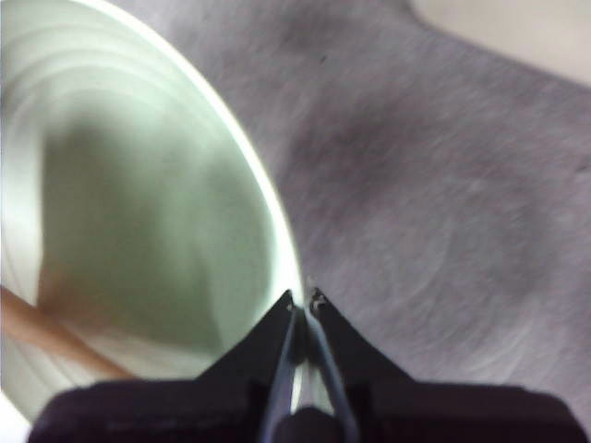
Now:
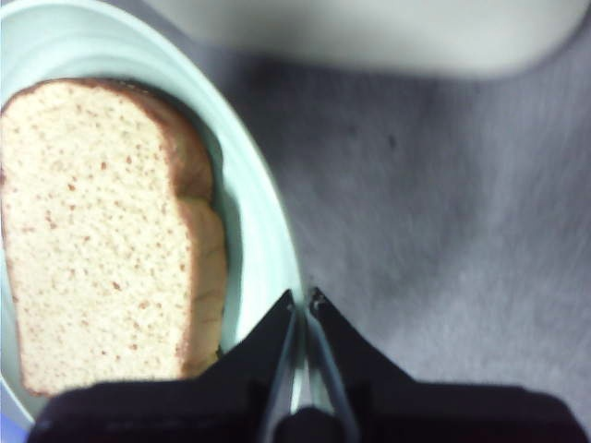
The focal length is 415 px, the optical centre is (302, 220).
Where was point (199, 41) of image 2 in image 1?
[431, 32]
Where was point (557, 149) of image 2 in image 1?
out of view
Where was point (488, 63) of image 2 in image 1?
out of view
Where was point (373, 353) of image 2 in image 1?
on the gripper
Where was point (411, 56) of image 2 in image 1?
out of view
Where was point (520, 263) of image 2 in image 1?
out of view
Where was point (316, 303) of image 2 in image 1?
on the gripper
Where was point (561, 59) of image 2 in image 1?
out of view
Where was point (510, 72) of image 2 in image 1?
out of view
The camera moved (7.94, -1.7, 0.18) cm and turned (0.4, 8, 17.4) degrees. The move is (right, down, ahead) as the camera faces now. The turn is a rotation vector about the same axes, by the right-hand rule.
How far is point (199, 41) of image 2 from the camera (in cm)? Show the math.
Match in image 1: (431, 32)
Lens distortion: small
Without the rotation = (431, 32) rotated by (-0.4, -8, -17.4) degrees = (311, 19)
Disparity in x = 311 − 199 = 112 px
Pixels from centre = 311 − 302 = 9 px
Depth = (focal length × move right − pixels from centre × move ahead) ÷ disparity = (415 × 7.94 − 9 × 0.18) ÷ 112 = (3295.1 − 1.62) ÷ 112 = 3293.48 ÷ 112 = 29.4 cm
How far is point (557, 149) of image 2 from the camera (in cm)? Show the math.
Match in image 1: out of view, so can't triangulate
Depth ≈ 20.7 cm
